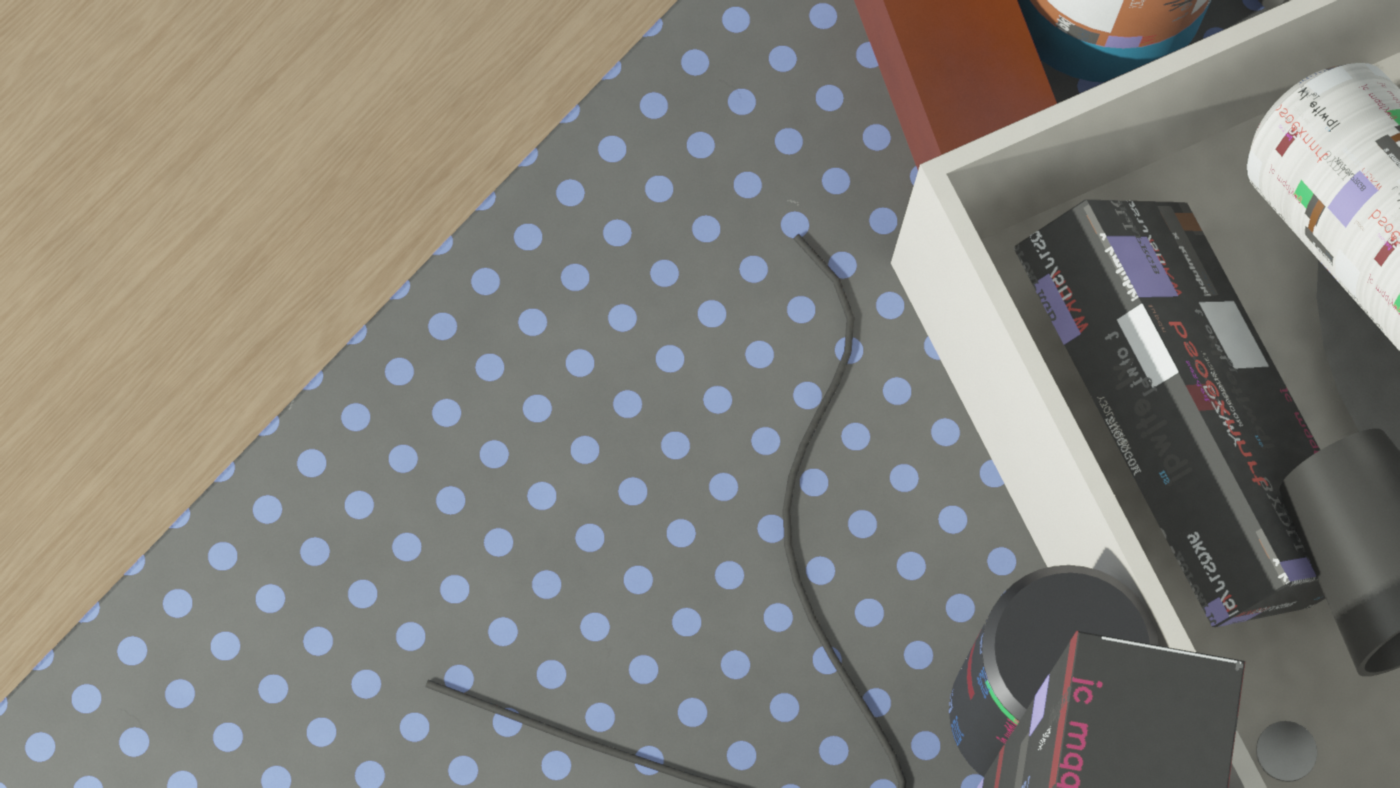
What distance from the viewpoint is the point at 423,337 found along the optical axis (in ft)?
5.081

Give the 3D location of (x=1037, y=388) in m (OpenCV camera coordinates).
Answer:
(0.127, -0.002, 1.429)

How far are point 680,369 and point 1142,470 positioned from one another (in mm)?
203

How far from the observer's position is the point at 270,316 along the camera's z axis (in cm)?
248.6

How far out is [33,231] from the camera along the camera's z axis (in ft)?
8.185

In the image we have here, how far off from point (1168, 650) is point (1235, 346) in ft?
1.058

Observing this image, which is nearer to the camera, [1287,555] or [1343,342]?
[1287,555]

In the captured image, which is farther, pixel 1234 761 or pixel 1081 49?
pixel 1081 49

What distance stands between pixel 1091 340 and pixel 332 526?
0.314m

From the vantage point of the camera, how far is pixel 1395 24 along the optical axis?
1.554m

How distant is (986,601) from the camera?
5.014 ft

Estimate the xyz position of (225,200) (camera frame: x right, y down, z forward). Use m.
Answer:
(-0.314, -0.128, 2.507)

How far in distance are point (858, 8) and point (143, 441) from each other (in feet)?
3.223

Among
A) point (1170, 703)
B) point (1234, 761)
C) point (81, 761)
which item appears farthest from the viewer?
point (81, 761)

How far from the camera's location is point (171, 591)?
1514mm

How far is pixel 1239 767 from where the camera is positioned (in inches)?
54.77

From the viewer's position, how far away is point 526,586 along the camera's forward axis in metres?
1.521
